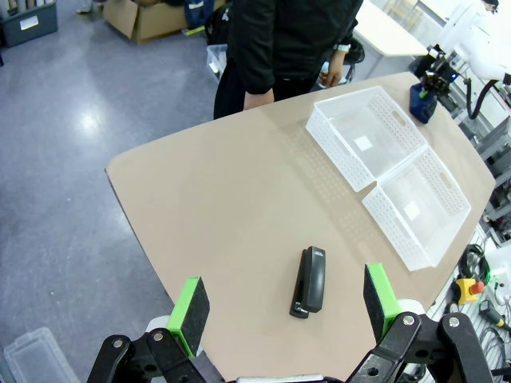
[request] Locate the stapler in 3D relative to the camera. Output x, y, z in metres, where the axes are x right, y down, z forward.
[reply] 0.086, 0.133, 0.434
